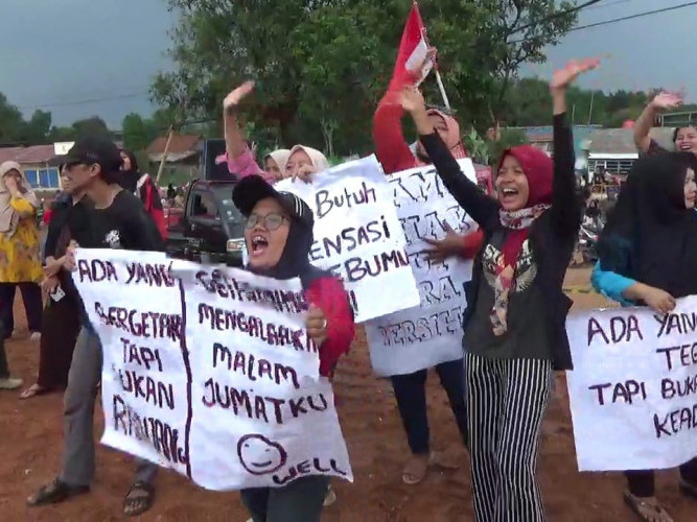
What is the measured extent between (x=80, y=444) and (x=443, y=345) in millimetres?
1989

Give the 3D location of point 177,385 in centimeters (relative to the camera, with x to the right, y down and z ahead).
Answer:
(-71, 52, 325)

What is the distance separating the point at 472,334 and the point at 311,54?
13.6m

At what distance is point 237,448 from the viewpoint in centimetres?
292

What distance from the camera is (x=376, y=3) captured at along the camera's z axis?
51.9 ft

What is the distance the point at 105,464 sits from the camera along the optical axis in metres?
4.80

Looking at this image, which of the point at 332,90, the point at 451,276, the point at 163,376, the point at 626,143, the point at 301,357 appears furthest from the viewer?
the point at 626,143

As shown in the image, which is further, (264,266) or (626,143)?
(626,143)

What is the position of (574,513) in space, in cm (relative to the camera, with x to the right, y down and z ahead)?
(116, 130, 407)

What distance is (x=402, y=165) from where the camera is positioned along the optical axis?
4435 mm

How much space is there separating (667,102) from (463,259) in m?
1.19

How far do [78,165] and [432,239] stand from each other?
183 centimetres

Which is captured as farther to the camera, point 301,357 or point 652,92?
point 652,92

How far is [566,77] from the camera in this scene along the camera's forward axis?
2881 millimetres

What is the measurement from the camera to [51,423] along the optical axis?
18.3ft

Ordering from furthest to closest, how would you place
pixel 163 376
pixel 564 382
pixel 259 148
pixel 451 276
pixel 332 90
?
pixel 259 148
pixel 332 90
pixel 564 382
pixel 451 276
pixel 163 376

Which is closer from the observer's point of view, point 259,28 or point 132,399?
point 132,399

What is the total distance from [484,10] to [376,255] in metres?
12.9

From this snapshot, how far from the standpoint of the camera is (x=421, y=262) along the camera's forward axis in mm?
4467

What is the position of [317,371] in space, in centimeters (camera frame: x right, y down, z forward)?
(-11, 39, 280)

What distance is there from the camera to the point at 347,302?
110 inches

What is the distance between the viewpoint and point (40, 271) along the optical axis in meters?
7.87

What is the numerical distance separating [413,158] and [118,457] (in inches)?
102
